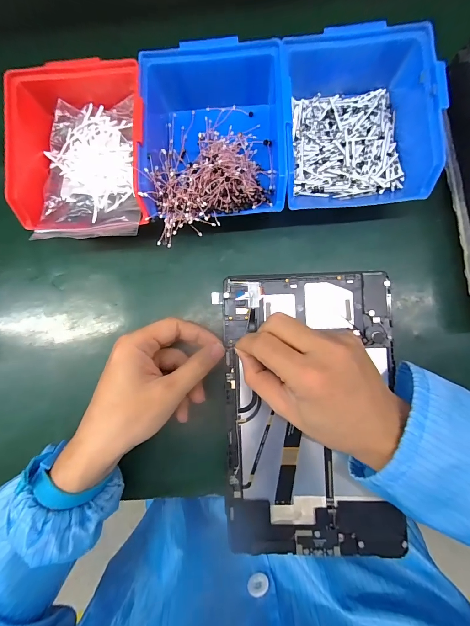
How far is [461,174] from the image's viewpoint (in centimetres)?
27.5

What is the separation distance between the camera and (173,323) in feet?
0.848

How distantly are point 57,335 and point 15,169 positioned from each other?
15.7 centimetres

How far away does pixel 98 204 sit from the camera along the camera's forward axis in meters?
0.273

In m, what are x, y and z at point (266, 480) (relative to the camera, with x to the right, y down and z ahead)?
(0.029, 0.155, 0.273)

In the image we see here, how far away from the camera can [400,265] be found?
294 mm

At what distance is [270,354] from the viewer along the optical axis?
21.2 centimetres

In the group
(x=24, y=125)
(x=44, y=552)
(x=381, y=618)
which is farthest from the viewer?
(x=24, y=125)

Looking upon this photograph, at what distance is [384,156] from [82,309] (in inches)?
13.34

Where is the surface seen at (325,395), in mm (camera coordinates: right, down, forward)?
(63, 57, 204)

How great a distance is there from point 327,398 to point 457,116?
28.5 centimetres

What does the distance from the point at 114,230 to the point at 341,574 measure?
0.371 metres

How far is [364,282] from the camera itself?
26.7cm

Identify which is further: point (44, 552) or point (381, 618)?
point (381, 618)

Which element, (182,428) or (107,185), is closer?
(107,185)

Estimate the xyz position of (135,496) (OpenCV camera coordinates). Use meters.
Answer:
(-0.098, 0.180, 0.290)

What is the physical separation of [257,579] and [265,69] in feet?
1.555

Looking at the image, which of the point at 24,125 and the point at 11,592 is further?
the point at 24,125

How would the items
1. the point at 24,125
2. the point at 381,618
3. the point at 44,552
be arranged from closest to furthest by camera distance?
the point at 44,552, the point at 381,618, the point at 24,125

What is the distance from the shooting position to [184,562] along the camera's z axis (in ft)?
0.902

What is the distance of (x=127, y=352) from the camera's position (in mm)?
231

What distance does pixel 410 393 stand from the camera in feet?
0.729

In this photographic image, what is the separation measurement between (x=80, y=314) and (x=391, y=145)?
1.159 feet
